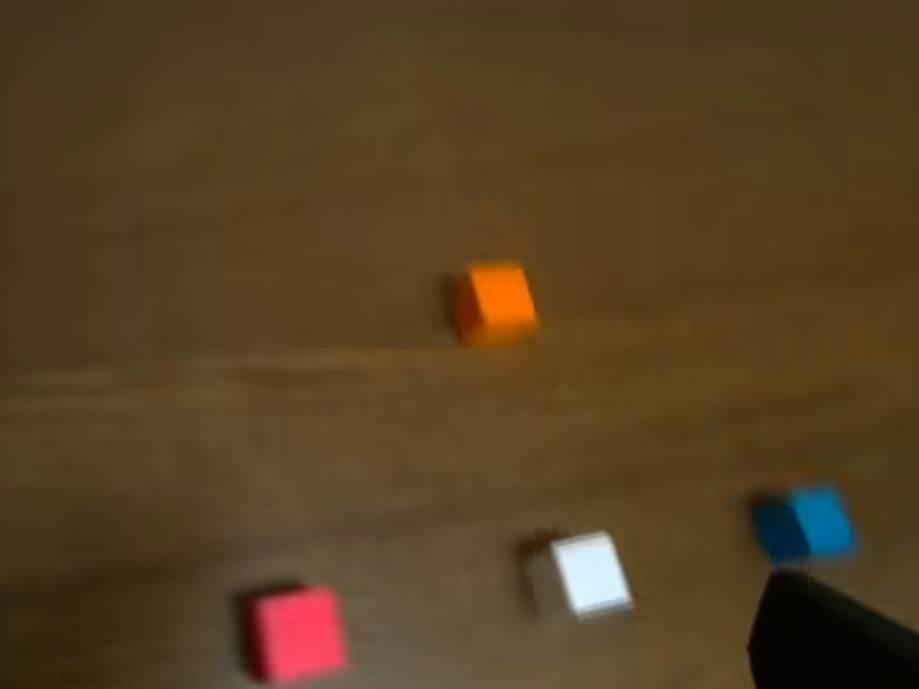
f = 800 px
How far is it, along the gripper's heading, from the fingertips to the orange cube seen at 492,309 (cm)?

approx. 25.6 centimetres

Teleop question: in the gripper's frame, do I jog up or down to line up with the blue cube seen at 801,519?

down

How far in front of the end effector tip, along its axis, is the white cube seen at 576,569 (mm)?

approx. 168 millimetres

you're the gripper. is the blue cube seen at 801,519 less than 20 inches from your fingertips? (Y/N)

Y

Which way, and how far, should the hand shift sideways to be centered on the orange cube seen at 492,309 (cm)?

right: 4.4 centimetres

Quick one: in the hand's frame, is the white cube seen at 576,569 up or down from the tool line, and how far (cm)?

down: 15.0 centimetres

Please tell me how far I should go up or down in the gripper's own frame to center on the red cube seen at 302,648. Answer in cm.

down: 15.4 centimetres

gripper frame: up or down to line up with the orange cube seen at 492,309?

down

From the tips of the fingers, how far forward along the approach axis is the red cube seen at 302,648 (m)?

approx. 0.127 metres

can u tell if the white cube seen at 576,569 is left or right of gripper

right

